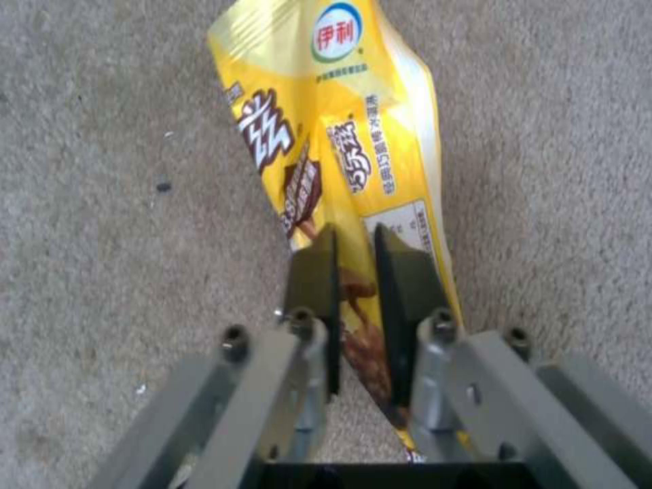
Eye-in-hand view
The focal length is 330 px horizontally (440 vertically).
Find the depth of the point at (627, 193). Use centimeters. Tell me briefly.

Maybe 15.6 centimeters.

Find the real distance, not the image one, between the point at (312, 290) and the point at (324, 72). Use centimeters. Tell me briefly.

Just about 7.0 centimeters.

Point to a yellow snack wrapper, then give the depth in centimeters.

(326, 129), 13.3 centimeters

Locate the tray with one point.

I can't tell, because I don't see any tray.

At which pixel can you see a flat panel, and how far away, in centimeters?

I can't answer that: there isn't a flat panel in the photo.

